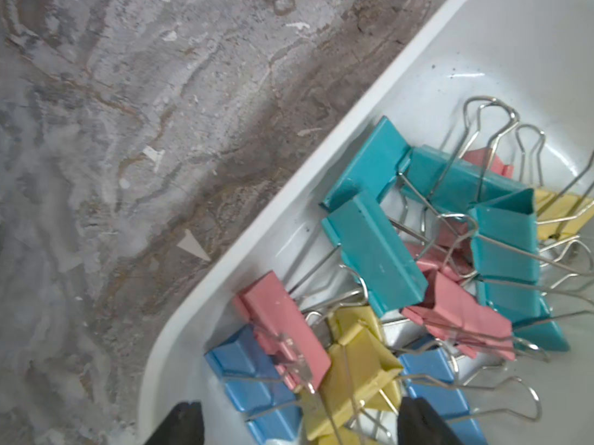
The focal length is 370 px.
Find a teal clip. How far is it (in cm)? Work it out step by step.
Pixel: (358, 228)
Endpoints: (343, 204), (407, 305)
Apparent span = √((407 − 343)² + (305 − 204)²) = 120 px
Real span ≈ 5.1 cm
Depth = focal length × real span ÷ apparent span = 370 × 5.1 ÷ 120 = 15.7 cm
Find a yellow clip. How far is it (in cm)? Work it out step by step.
Pixel: (361, 359)
Endpoints: (304, 421), (382, 343)
Apparent span = √((382 − 304)² + (421 − 343)²) = 110 px
Real span ≈ 5.1 cm
Depth = focal length × real span ÷ apparent span = 370 × 5.1 ÷ 110 = 17.2 cm
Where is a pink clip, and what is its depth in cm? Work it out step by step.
Pixel: (263, 302)
Endpoints: (251, 284), (318, 385)
Apparent span = √((318 − 251)² + (385 − 284)²) = 121 px
Real span ≈ 5.4 cm
Depth = focal length × real span ÷ apparent span = 370 × 5.4 ÷ 121 = 16.5 cm
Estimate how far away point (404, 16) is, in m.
0.202
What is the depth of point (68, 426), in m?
0.179
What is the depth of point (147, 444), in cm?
7.4
